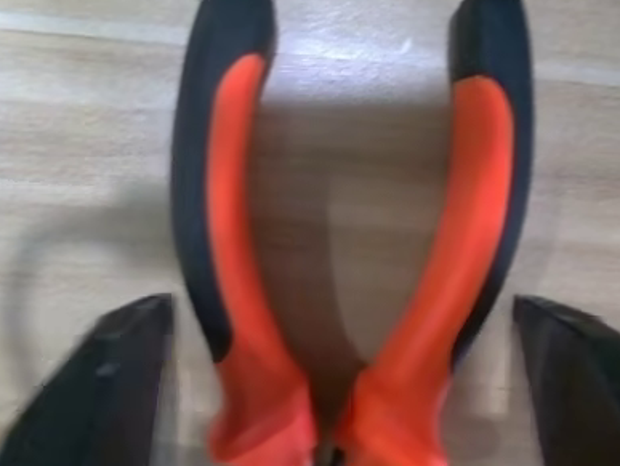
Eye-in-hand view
Prompt: how far away is point (197, 183) from the camera in this shot
(a) 17.2 cm (b) 10.6 cm (c) 28.0 cm
Response: (b)

Prompt: What is the true 3D distance from point (418, 231) to point (197, 183)?
(a) 2.2 cm (b) 1.2 cm (c) 4.2 cm
Response: (c)

Prompt: how far point (532, 261) from point (431, 337)
Response: 2.7 cm

Prompt: Guess how far point (532, 261) is from the lens.
(a) 5.8 cm (b) 11.8 cm
Response: (b)

Prompt: By how much does the camera's distance to point (431, 337) exceed its distance to point (101, 373)?
(a) 2.1 cm (b) 3.6 cm
Response: (a)

